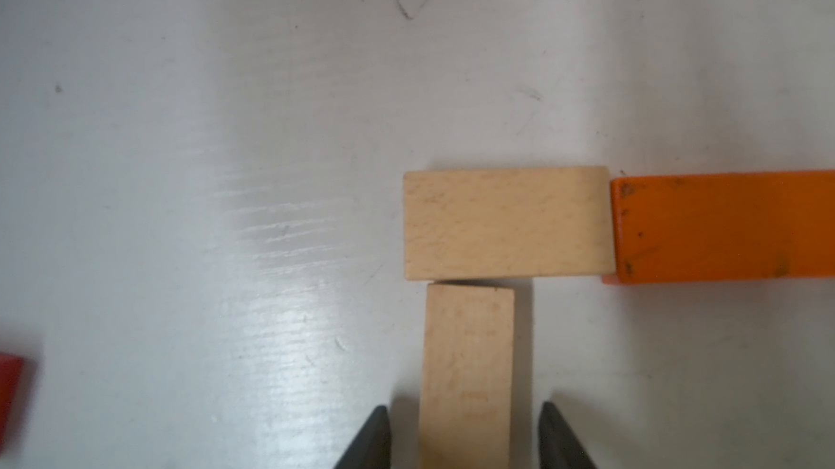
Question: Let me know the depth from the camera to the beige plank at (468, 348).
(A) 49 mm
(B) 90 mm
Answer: (B) 90 mm

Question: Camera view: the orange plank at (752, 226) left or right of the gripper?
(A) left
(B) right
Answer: (B) right

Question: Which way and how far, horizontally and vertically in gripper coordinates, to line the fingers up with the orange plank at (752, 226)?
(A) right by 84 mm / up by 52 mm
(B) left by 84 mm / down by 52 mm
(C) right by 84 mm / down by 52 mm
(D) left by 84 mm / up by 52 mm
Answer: (A) right by 84 mm / up by 52 mm

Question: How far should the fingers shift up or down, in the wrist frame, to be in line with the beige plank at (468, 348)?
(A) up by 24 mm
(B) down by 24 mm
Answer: (A) up by 24 mm

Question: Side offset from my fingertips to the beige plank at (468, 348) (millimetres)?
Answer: right by 3 mm

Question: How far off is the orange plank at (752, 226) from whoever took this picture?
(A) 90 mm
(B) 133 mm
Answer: (A) 90 mm

